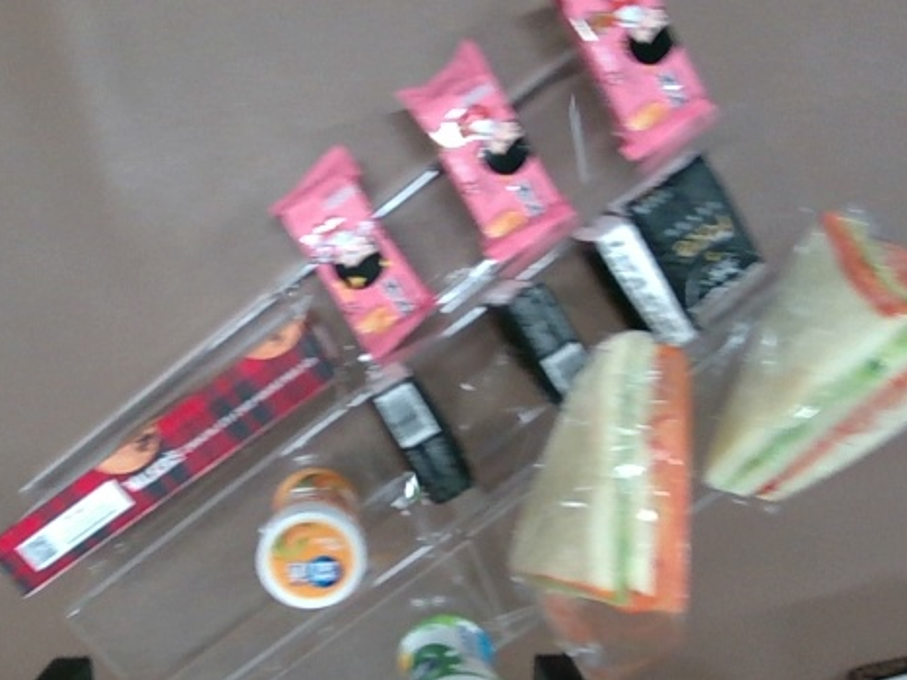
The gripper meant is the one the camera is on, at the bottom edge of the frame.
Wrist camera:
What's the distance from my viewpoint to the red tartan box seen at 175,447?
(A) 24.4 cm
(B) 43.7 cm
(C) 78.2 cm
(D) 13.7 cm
(B)
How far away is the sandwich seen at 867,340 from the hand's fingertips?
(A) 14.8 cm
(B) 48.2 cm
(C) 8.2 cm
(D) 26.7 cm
(D)
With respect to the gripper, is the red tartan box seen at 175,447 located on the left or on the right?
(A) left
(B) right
(A)
